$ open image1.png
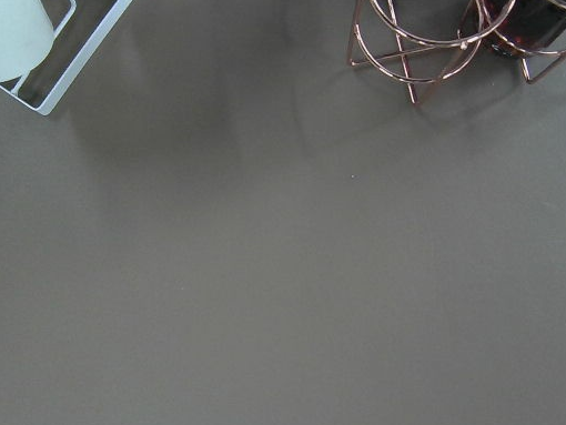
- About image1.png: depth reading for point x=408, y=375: 377 mm
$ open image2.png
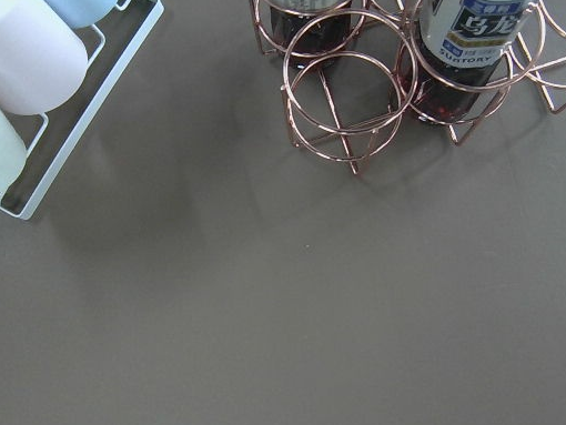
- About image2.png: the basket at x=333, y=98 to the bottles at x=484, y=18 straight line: 184 mm
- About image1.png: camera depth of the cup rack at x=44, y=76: 412 mm
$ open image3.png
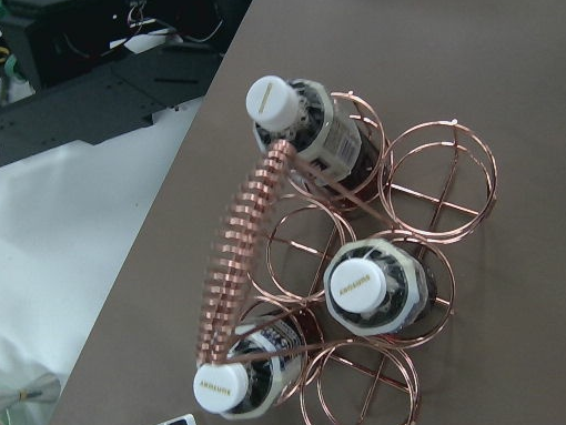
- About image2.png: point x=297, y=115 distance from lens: 452 mm
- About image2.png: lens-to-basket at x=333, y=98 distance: 452 mm
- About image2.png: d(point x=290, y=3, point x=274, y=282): 213 mm
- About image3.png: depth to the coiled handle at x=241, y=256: 338 mm
